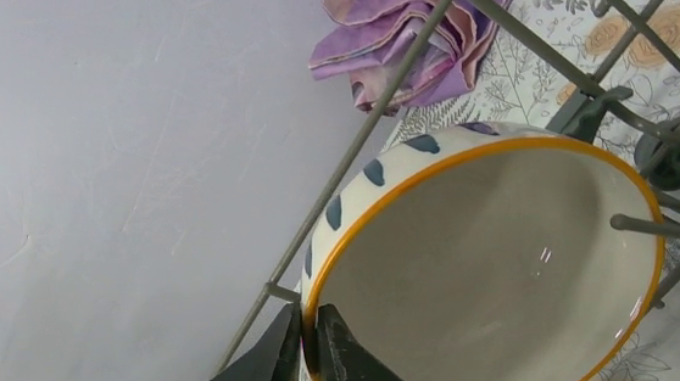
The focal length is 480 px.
**What's the approach distance from the fingertips to the plain cream bowl located at column 469, row 258?
[1] 1.0 inches
[2] 1.8 inches
[3] 0.5 inches
[4] 3.4 inches**
[1]

**distance left right from fingers to the plain cream bowl located at column 469, row 258?
[1] right: 2.2 inches
[2] left: 2.2 inches**
[1]

